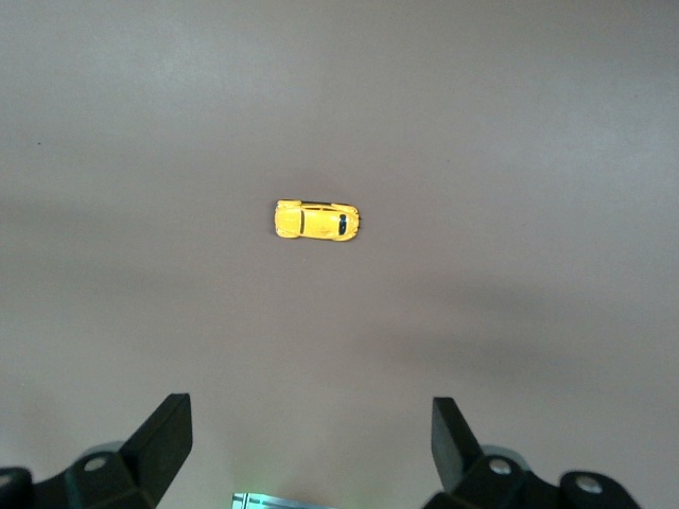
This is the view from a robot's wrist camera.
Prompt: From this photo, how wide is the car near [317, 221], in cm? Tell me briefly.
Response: The span of the car near [317, 221] from edge to edge is 4 cm.

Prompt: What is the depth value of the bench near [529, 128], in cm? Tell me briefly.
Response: The z-distance from the camera to the bench near [529, 128] is 50 cm.

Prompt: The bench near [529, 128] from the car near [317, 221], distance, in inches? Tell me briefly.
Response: Measured in 3D, the distance from the bench near [529, 128] to the car near [317, 221] is 11 in.

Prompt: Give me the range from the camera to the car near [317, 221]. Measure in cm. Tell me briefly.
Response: The car near [317, 221] lies at roughly 50 cm from the camera.

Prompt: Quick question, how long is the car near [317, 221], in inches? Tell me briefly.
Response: Taking its longest dimension, the car near [317, 221] measures about 4 in.

